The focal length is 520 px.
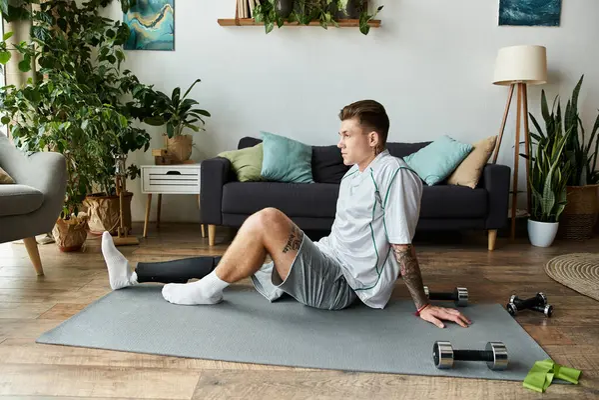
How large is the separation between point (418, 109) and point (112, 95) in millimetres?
2515

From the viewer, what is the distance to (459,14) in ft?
14.0

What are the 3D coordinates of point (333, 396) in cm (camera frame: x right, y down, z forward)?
(10, 58, 151)

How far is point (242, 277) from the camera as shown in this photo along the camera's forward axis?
79.9 inches

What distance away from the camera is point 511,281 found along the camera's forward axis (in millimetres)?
2809

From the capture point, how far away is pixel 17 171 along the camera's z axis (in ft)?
9.34

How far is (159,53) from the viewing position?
437cm

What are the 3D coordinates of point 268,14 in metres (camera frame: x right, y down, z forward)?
(-0.25, -1.49, 4.14)

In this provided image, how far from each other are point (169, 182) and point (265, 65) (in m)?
1.31

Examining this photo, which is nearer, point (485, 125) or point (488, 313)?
point (488, 313)

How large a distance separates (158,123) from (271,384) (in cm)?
293

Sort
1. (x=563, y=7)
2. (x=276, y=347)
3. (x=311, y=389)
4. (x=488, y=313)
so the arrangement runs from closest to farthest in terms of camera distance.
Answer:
(x=311, y=389)
(x=276, y=347)
(x=488, y=313)
(x=563, y=7)

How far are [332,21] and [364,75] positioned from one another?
0.51 meters

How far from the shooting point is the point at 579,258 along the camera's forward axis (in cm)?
333

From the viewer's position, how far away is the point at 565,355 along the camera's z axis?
72.6 inches

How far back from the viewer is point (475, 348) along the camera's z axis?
1847 millimetres

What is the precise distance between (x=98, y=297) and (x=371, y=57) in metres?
2.96

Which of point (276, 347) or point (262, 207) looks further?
point (262, 207)

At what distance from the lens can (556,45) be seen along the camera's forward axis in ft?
14.0

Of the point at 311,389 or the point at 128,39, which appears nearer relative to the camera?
the point at 311,389

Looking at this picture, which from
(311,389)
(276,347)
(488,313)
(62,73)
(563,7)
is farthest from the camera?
(563,7)

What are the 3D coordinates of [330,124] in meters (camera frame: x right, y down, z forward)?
(0.27, -0.65, 4.41)

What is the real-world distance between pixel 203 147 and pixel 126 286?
2204 millimetres
